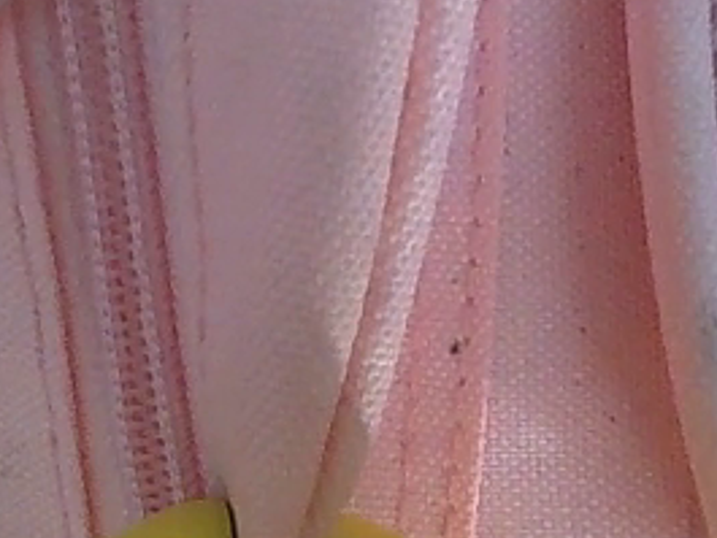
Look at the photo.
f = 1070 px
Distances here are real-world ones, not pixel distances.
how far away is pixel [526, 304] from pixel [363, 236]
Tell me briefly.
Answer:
Somewhere around 2.5 cm.
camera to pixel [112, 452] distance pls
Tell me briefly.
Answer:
Somewhere near 10.3 cm.
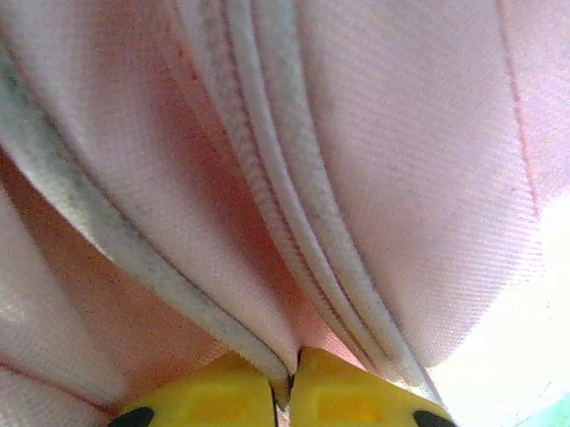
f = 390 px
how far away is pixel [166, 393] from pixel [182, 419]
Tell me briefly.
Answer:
Somewhere around 0.8 cm.
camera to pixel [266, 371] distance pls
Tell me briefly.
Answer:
Somewhere near 7.4 cm.
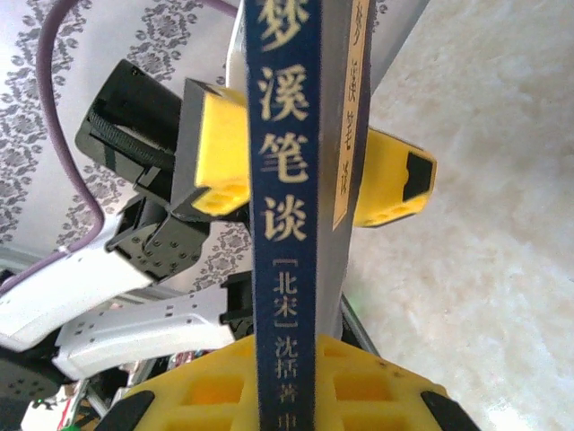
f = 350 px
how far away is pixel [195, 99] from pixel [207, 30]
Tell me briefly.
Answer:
Somewhere around 49.6 cm.
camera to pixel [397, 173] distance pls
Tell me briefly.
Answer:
Somewhere near 17.8 cm.
